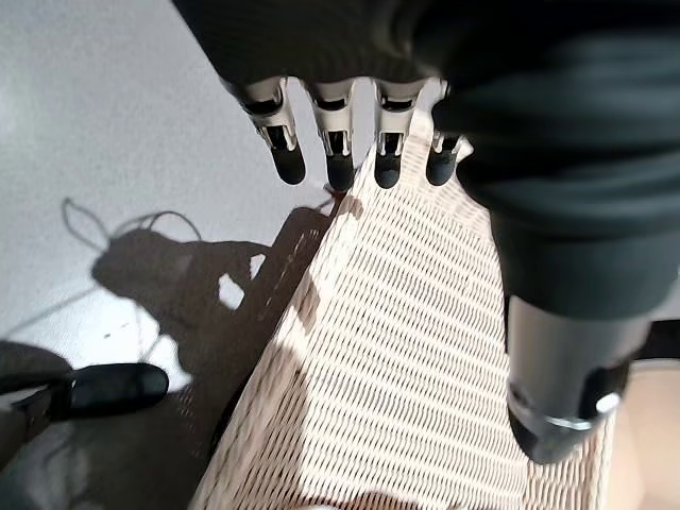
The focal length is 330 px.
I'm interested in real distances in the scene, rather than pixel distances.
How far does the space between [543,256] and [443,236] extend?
1.092 ft

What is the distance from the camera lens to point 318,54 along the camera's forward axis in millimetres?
72

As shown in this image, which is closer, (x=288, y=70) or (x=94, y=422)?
(x=288, y=70)

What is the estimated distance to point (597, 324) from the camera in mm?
69

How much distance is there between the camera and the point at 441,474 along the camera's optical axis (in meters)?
0.32

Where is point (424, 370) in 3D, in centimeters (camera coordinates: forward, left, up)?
(34.1, -7.9, -9.9)

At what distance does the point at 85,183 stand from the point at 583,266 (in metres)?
0.58

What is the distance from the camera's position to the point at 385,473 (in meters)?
0.30

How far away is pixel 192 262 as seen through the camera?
0.50 metres

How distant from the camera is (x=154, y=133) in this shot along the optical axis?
49.0 cm

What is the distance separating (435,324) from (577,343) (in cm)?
29.2

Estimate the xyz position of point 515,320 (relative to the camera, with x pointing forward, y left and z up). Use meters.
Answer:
(0.082, -0.041, -0.011)

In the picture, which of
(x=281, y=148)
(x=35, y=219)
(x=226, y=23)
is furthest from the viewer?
(x=35, y=219)

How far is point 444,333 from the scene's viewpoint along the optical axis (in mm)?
362

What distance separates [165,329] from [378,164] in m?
0.44

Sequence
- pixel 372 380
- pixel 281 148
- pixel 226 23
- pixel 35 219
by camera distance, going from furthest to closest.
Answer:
pixel 35 219 > pixel 372 380 > pixel 281 148 > pixel 226 23

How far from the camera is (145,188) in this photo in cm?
48.3

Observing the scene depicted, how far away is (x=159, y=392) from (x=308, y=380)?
310 mm

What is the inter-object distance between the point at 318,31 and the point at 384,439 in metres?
0.32

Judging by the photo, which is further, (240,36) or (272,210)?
(272,210)

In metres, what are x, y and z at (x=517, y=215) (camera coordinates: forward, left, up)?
(0.062, -0.032, 0.011)

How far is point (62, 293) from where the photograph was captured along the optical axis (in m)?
0.45
